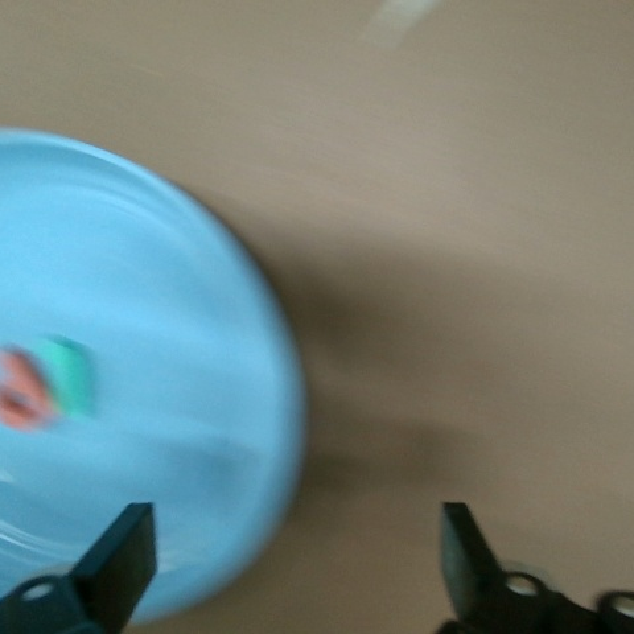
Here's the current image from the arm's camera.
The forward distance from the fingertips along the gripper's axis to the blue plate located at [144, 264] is 4.4 centimeters.
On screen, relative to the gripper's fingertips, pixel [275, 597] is lower.
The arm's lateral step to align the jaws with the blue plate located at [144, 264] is 6.4 centimeters left.
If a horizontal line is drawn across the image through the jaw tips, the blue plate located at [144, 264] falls above it.
